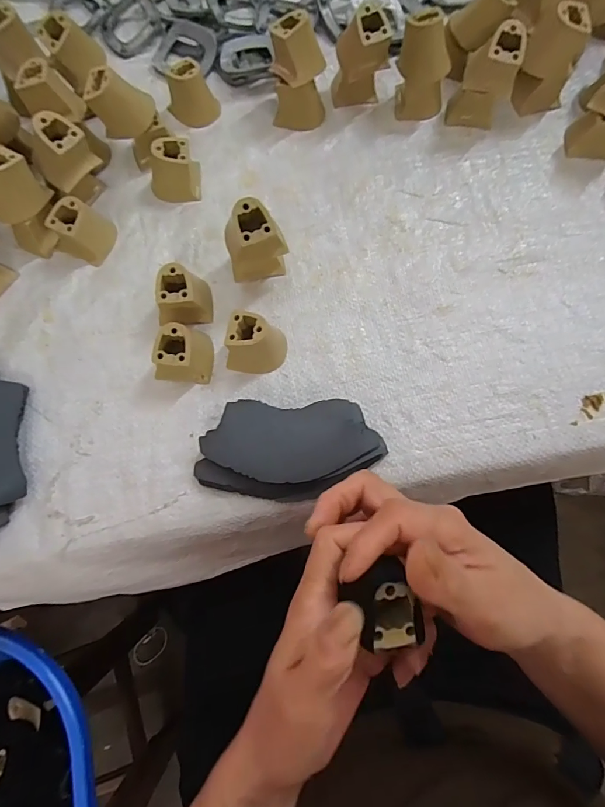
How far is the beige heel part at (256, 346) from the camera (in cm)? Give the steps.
Opposite edges: (224, 342), (287, 342)
Actual span ≈ 4.8 cm
Span in the image = 287 − 224 = 63 px
Focal length ≈ 420 px
Distance from the camera = focal length × actual span ÷ span in the image = 420 × 4.8 ÷ 63 = 32.0 cm
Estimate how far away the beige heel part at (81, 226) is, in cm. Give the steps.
Opposite edges: (49, 212), (110, 253)
Actual span ≈ 6.2 cm
Span in the image = √((110 − 49)² + (253 − 212)²) = 73 px
Distance from the camera = focal length × actual span ÷ span in the image = 420 × 6.2 ÷ 73 = 35.7 cm
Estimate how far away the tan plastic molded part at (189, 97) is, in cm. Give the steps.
Opposite edges: (172, 64), (206, 126)
Actual span ≈ 6.6 cm
Span in the image = √((206 − 172)² + (126 − 64)²) = 71 px
Distance from the camera = focal length × actual span ÷ span in the image = 420 × 6.6 ÷ 71 = 39.0 cm
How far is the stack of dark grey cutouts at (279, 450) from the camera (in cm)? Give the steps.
Opposite edges: (200, 452), (387, 450)
Actual span ≈ 13.5 cm
Span in the image = √((387 − 200)² + (452 − 450)²) = 187 px
Distance from the camera = focal length × actual span ÷ span in the image = 420 × 13.5 ÷ 187 = 30.3 cm
